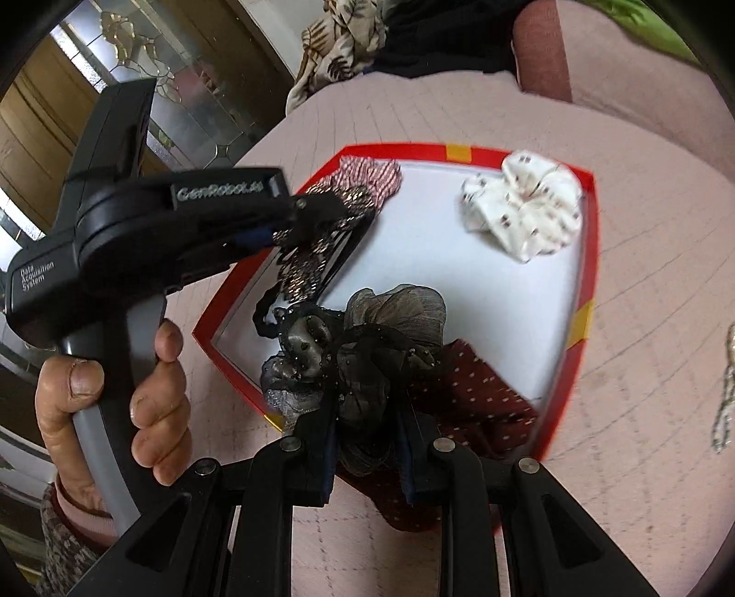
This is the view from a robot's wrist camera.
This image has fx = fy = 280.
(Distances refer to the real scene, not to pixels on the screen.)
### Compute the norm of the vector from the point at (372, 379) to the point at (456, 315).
0.090m.

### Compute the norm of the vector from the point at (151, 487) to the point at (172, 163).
0.967m.

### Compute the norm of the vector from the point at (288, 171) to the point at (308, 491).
0.426m.

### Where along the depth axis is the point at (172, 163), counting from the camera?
0.659m.

